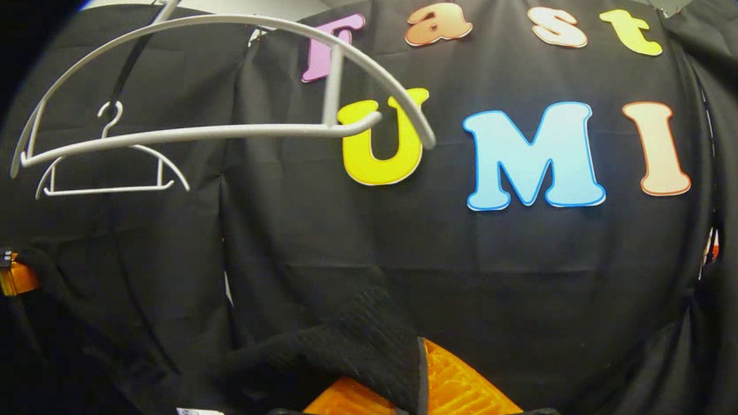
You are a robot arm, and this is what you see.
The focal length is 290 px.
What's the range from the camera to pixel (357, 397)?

82 millimeters.

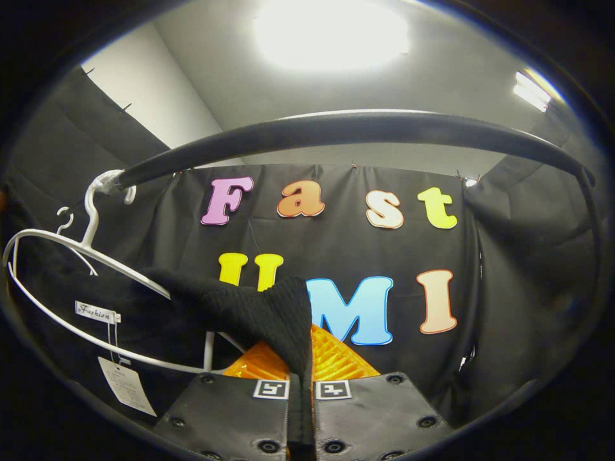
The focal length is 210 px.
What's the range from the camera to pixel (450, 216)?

783 millimeters.

